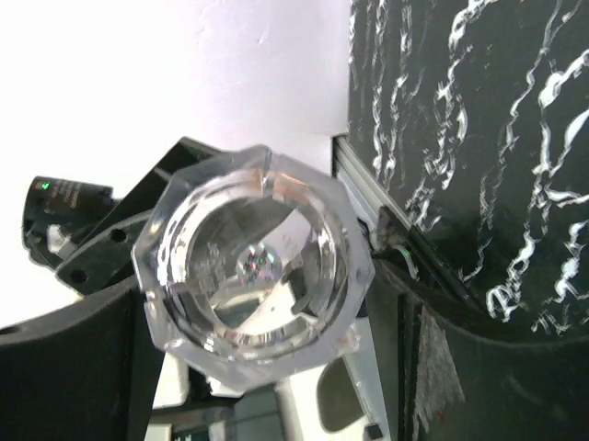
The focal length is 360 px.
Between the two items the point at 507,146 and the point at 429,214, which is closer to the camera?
the point at 507,146

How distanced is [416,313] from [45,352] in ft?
0.260

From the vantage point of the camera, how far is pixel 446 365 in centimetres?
7.5

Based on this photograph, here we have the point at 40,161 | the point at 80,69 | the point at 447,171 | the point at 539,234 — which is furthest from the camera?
the point at 40,161

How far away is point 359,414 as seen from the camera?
122.1 centimetres

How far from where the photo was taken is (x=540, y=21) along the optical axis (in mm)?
215

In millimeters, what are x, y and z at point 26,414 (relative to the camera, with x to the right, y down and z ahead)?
(-45, 32, 60)

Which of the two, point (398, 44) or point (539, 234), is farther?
point (398, 44)

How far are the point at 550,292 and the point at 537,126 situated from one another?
4.40 inches

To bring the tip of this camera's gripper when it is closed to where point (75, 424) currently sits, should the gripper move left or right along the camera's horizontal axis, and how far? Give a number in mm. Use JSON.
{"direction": "left", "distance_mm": 36}

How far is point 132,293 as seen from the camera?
0.101 m

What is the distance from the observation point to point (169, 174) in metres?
0.201

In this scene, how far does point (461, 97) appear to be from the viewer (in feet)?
0.977

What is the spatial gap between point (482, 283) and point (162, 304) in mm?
294

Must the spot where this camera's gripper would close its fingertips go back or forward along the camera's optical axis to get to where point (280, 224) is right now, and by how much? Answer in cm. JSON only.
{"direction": "back", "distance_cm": 3.6}

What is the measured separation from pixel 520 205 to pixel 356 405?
1.159m

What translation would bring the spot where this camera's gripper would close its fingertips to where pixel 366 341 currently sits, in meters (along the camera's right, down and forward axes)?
(0.149, 0.216, 0.564)

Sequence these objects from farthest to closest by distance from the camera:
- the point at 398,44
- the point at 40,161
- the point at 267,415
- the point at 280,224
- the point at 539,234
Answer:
the point at 267,415, the point at 40,161, the point at 398,44, the point at 539,234, the point at 280,224

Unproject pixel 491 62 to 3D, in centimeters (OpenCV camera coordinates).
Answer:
(14.2, -11.6, 25.9)

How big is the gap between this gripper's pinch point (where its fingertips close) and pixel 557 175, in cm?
19.2

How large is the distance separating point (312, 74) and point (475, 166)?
0.364 meters

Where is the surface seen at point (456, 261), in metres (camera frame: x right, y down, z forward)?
(0.156, 0.036, 0.350)

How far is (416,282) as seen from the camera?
0.368 feet

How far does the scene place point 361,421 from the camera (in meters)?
1.228

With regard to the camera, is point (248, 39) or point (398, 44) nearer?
point (398, 44)

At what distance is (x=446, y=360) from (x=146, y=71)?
0.571 metres

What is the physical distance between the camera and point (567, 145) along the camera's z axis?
212mm
